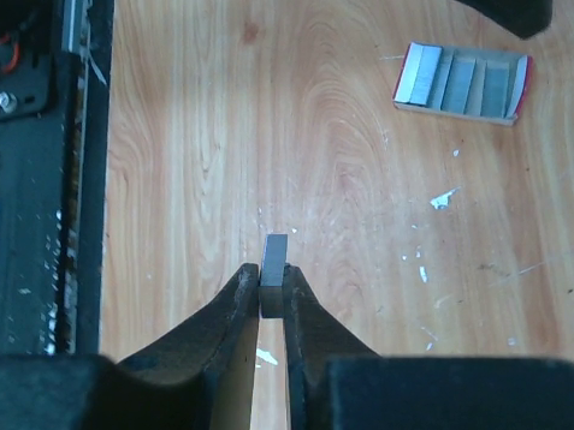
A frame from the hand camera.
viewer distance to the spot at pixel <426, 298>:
251 millimeters
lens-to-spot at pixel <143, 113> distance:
338 millimeters
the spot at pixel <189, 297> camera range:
296 millimeters
